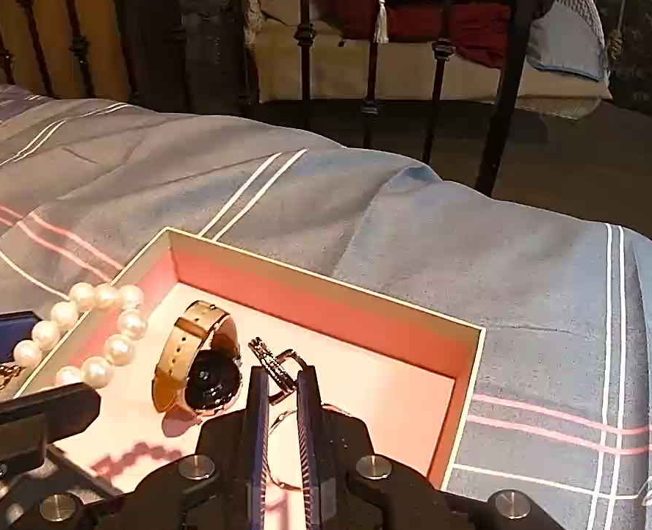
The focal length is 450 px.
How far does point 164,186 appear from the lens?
1.107ft

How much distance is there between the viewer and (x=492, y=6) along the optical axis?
3.562ft

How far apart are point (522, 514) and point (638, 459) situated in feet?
0.729

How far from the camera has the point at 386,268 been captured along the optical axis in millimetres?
313

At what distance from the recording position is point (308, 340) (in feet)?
0.897

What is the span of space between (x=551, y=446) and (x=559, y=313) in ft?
0.329

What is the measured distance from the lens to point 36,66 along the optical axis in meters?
0.750

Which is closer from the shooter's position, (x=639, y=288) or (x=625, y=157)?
(x=639, y=288)

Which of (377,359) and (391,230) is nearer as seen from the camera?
(377,359)

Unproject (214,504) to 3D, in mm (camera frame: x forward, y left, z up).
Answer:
(72, 19, -44)

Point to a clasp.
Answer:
(273, 358)

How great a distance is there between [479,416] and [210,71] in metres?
1.768

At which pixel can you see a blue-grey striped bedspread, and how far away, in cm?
(647, 318), 27.6 cm

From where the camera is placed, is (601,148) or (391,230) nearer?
(391,230)

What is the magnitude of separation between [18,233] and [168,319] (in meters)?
0.164

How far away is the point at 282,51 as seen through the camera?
1.131 metres

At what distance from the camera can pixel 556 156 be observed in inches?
56.01

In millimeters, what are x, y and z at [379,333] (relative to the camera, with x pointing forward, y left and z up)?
(257, -31, -39)

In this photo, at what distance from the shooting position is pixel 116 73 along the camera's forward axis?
76.5cm
